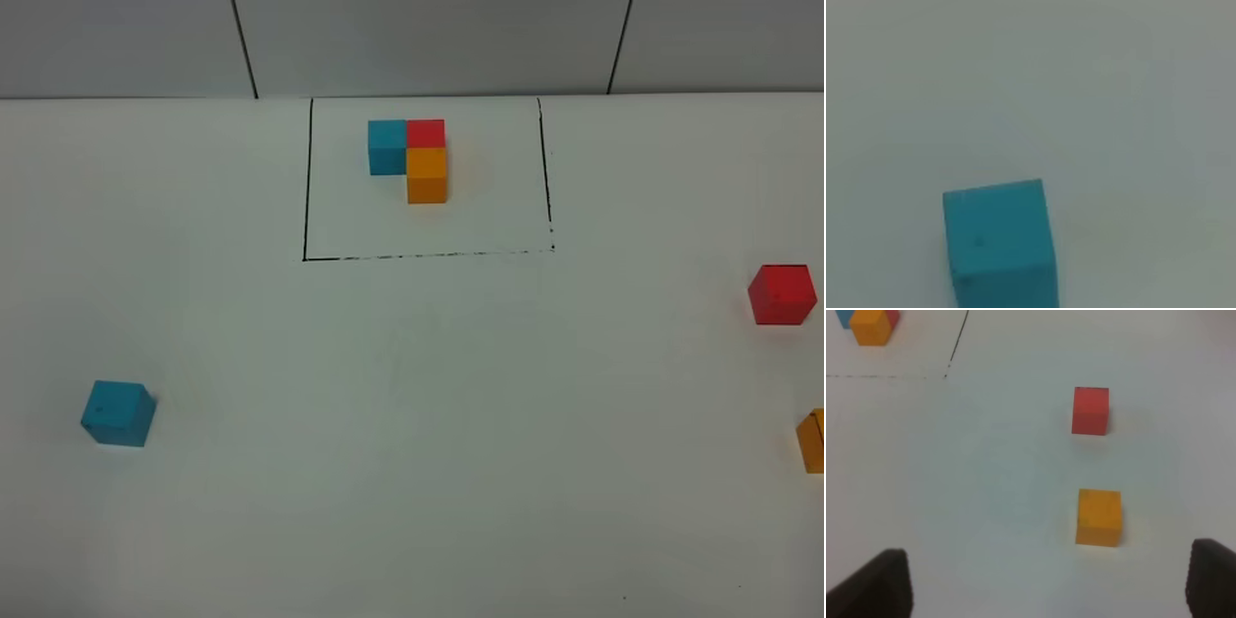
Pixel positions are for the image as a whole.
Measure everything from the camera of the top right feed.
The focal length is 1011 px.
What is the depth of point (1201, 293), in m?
0.39
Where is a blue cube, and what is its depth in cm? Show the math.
Position in the image: (1001, 251)
Edge pixels: (948, 261), (1054, 246)
Size in the image = sqrt((1054 - 948)^2 + (261 - 246)^2) = 107 px
True size ≈ 3.9 cm
Depth = focal length * true size / size in the image = 1011 * 3.9 / 107 = 36.8 cm
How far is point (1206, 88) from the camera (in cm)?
45.1
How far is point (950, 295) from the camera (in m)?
0.40
